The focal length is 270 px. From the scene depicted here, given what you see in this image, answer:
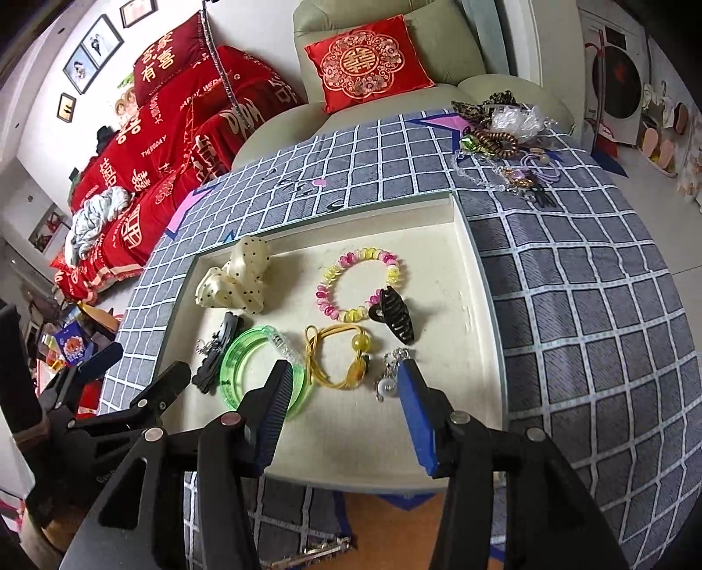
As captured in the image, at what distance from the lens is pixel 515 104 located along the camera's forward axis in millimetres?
243

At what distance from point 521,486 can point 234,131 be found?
3.551 ft

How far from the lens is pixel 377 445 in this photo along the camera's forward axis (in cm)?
15.4

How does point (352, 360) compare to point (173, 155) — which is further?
point (173, 155)

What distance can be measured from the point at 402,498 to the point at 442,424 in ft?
0.345

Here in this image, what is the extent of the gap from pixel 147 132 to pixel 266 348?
1.936 m

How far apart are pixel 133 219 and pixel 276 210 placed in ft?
4.470

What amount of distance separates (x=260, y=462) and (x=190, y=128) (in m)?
1.206

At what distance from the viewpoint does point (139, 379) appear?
26.9cm

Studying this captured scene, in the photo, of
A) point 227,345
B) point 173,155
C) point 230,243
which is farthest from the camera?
point 173,155

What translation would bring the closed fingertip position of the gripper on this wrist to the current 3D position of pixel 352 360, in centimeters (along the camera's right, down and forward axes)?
(0.5, 0.7, 6.0)

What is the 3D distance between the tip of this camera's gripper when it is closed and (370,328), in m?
0.072

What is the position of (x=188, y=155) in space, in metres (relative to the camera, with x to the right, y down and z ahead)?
(-0.689, -0.638, 0.922)

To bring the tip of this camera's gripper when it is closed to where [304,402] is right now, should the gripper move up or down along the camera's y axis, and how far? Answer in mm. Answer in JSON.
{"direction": "down", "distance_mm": 38}

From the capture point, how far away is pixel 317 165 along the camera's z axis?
360mm

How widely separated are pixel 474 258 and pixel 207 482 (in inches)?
7.23

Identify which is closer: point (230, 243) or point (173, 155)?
point (230, 243)

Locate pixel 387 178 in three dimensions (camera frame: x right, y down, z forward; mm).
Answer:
(51, -142, 289)

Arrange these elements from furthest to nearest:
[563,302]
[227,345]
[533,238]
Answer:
[227,345] > [533,238] > [563,302]

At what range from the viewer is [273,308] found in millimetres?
240

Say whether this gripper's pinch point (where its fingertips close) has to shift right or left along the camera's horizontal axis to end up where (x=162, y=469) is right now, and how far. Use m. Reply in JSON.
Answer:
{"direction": "left", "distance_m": 0.049}

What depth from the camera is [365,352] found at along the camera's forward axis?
189 mm

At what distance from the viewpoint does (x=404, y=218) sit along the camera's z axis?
0.743 feet

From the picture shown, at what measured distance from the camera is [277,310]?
23.7 centimetres

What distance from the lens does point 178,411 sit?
219mm

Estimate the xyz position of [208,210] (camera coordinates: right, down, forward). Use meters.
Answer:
(-0.245, -0.161, 0.426)

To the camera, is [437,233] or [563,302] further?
[437,233]
